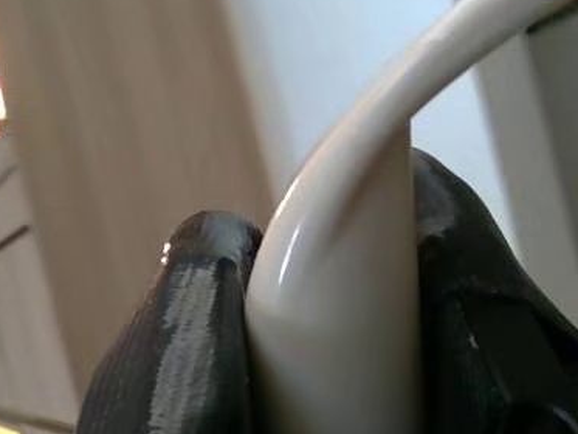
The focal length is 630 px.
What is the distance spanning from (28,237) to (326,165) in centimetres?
83.9

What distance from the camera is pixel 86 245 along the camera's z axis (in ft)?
2.777

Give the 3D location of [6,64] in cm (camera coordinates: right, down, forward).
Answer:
(-38.7, -20.9, 84.5)

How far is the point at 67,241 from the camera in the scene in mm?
832

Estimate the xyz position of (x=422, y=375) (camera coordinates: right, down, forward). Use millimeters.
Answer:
(14, 17, 66)

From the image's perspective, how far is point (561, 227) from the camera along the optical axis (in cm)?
83.2

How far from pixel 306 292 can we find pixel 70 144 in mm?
860

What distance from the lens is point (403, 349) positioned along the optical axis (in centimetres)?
6.5

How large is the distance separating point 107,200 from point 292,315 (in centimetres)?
84.9

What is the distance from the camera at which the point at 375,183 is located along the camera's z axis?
0.203 ft

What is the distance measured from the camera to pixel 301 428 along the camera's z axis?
0.219 feet

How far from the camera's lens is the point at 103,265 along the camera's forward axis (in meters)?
0.854

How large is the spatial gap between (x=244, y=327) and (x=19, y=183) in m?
0.832

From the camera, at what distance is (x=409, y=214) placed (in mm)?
64

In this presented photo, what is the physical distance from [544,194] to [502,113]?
117 mm

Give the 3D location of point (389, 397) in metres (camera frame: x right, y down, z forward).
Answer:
(0.010, 0.019, 0.066)

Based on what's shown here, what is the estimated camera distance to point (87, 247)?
2.781 feet
